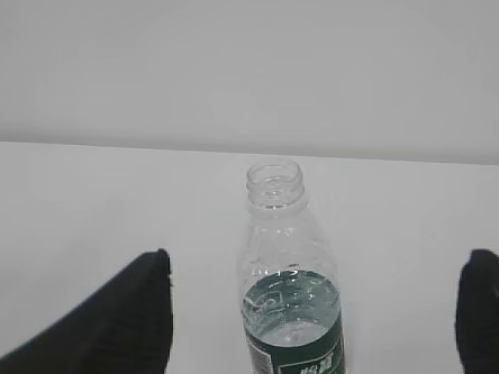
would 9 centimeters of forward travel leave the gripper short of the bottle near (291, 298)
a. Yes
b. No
a. Yes

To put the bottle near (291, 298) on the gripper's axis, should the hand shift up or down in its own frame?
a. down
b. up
a. down

